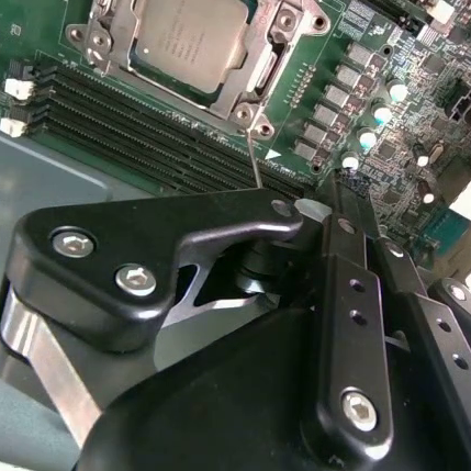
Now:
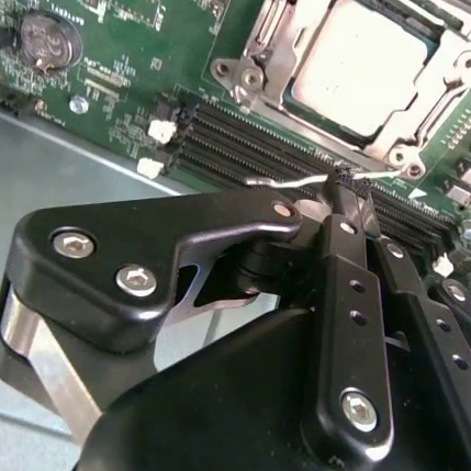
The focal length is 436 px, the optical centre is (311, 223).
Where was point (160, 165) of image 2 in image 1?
[22, 125]
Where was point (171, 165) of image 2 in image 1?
[34, 126]
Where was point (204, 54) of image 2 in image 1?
[59, 20]
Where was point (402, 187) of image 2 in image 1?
[257, 148]
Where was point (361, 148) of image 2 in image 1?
[207, 107]
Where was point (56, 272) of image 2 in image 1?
on the gripper
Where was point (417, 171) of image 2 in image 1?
[268, 132]
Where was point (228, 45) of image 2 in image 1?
[78, 11]
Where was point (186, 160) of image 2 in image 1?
[52, 124]
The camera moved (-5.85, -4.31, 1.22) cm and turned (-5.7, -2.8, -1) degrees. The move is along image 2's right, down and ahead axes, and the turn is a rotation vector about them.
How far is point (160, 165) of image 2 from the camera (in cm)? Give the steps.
Match in image 1: (22, 125)
Lens distortion: small
Corrected for the turn = (22, 125) rotated by (5.7, 2.8, 1) degrees = (46, 77)
Parallax in x = 46 - 160 = -114 px
Pixels from centre = 46 - 311 = -265 px
Depth = (focal length · move right - pixels from centre · move ahead) / parallax = (436 · (-5.85) - (-265) · 1.22) / (-114) = (-2550.6 - (-323.3)) / (-114) = -2227.3 / (-114) = 19.5 cm
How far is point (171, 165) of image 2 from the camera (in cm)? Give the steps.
Match in image 1: (34, 126)
Lens distortion: small
Corrected for the turn = (34, 126) rotated by (5.7, 2.8, 1) degrees = (58, 78)
Parallax in x = 58 - 171 = -113 px
Pixels from centre = 58 - 311 = -253 px
Depth = (focal length · move right - pixels from centre · move ahead) / parallax = (436 · (-5.85) - (-253) · 1.22) / (-113) = (-2550.6 - (-308.66)) / (-113) = -2241.94 / (-113) = 19.8 cm
